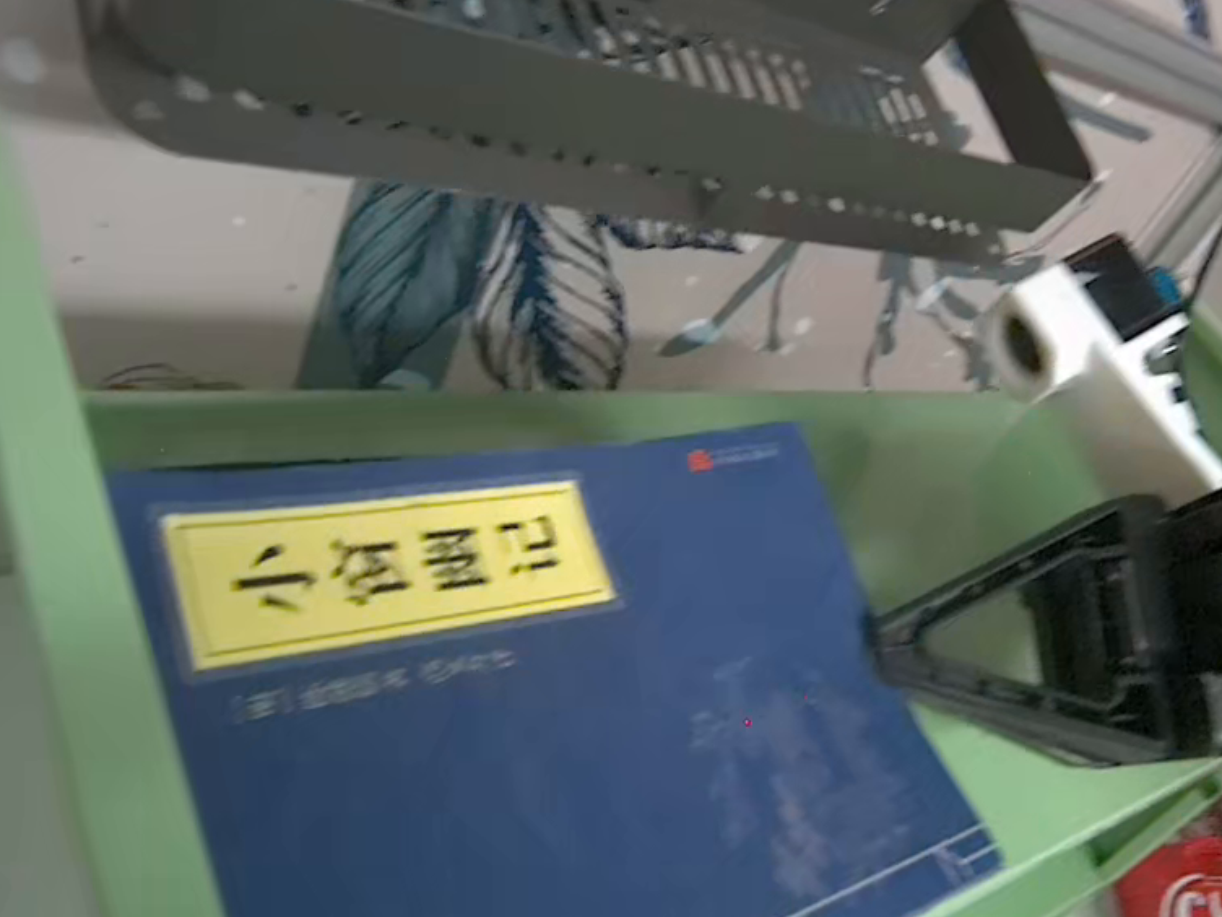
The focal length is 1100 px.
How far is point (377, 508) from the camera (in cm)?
23.6
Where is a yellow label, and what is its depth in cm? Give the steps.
Location: (348, 573)
Opposite edges: (180, 594), (590, 527)
Span in pixels = sqrt((590 - 180)**2 + (594 - 527)**2) = 415 px
Actual span ~ 9.1 cm
Depth = focal length * actual span / span in pixels = 1100 * 9.1 / 415 = 24.1 cm
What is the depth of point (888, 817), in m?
0.267
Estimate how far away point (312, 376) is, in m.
0.576
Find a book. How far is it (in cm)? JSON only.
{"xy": [576, 789], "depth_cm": 22.4}
